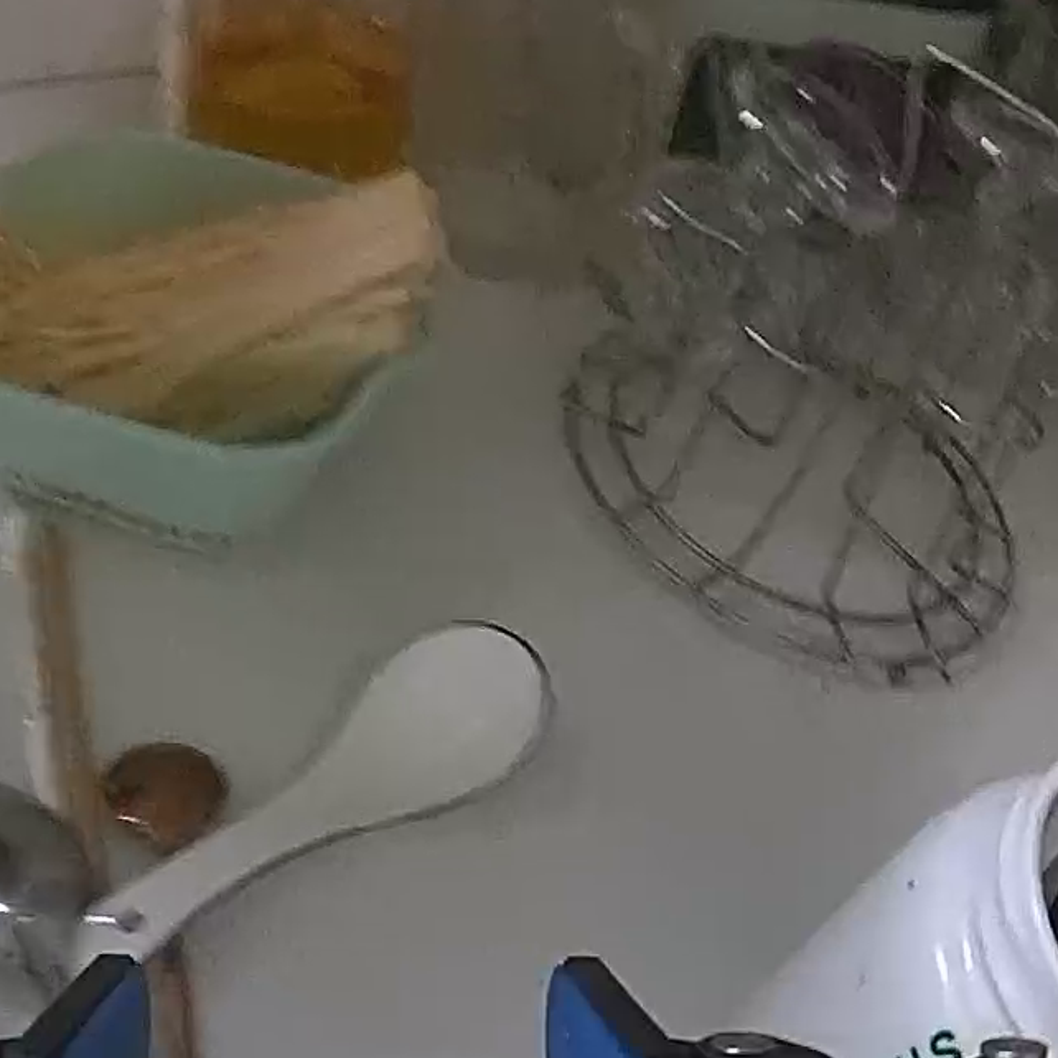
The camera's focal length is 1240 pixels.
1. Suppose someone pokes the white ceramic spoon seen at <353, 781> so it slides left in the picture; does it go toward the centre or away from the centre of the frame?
away from the centre
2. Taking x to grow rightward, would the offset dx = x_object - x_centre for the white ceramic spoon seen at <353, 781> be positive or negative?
negative
